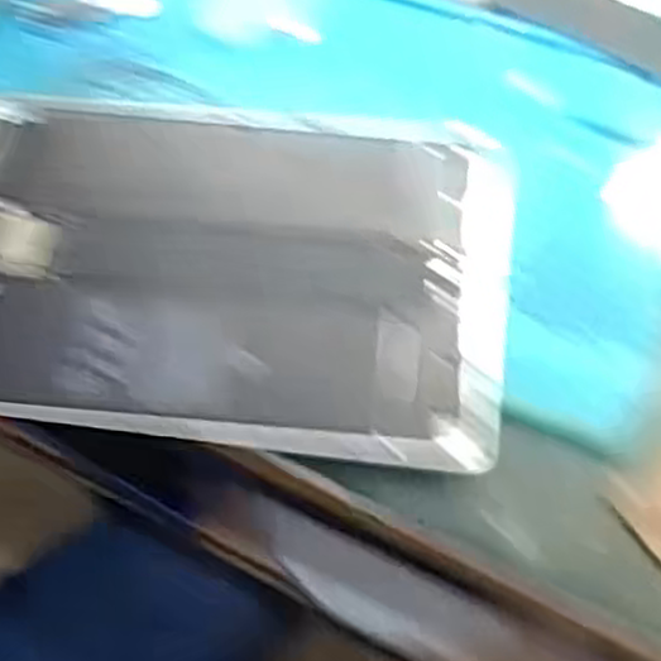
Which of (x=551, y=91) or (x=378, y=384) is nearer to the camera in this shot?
(x=378, y=384)

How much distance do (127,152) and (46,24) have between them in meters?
0.110

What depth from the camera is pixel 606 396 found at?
0.398 meters

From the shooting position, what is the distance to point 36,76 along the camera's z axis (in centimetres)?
50.6

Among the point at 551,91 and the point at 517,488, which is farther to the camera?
the point at 551,91

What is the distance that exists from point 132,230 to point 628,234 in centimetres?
21.7

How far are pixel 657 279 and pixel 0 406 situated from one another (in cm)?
27.4

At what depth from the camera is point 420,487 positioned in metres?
0.376

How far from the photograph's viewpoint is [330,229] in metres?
0.445

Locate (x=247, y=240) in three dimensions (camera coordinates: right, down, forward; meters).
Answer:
(-0.037, -0.040, 0.444)

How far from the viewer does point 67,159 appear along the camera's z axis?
46.1 cm

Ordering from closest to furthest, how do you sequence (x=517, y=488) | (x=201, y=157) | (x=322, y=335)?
1. (x=517, y=488)
2. (x=322, y=335)
3. (x=201, y=157)

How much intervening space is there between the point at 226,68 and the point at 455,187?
0.442ft

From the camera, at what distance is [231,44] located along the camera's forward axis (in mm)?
507

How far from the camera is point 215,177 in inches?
18.16

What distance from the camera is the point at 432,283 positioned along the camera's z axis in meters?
0.423

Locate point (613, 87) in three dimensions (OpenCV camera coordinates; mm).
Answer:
(135, -116, 491)

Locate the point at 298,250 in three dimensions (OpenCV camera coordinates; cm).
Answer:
(-1.4, -3.5, 43.8)

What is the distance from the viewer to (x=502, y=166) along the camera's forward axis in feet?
1.507

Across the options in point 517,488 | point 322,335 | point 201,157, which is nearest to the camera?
point 517,488

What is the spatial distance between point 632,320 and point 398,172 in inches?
4.83

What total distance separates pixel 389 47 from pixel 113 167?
0.507 ft

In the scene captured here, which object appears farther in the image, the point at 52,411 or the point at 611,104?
the point at 611,104
